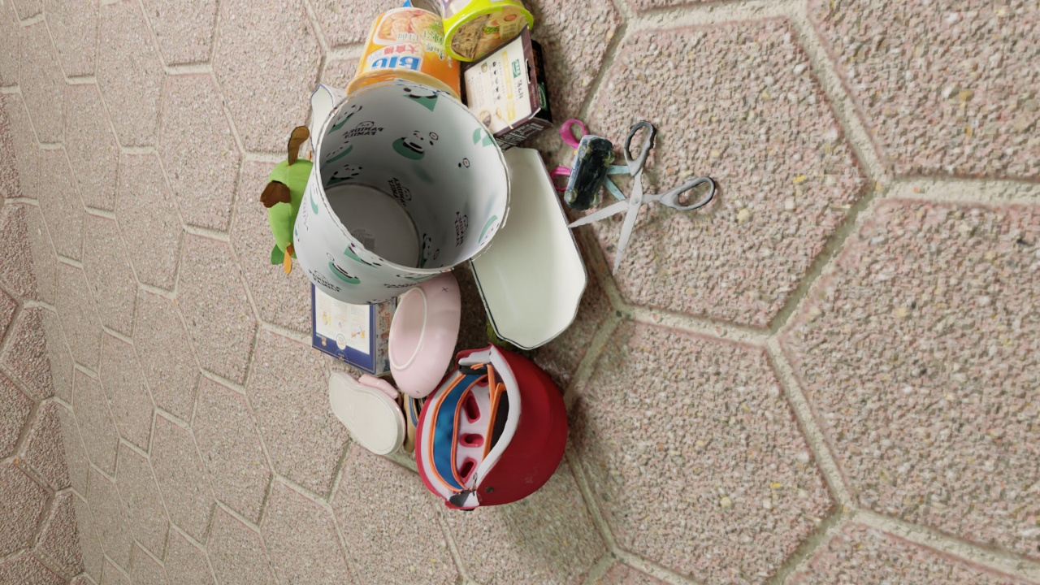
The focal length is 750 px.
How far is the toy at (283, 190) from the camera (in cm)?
115.7
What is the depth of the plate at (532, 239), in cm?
94.0
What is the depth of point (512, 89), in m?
0.886
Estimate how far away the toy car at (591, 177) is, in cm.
86.7
